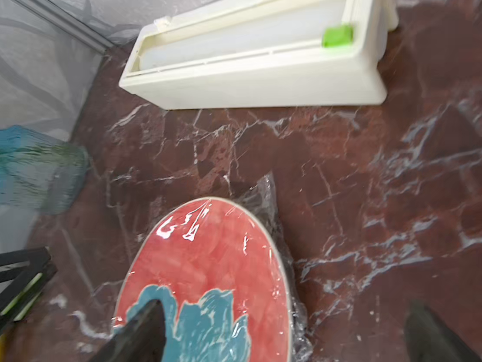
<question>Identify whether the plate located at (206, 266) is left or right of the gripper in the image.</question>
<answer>left</answer>
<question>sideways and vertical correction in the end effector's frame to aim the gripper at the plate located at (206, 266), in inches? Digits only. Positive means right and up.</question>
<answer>-3, -6</answer>
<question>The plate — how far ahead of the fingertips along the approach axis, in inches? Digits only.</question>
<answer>6</answer>
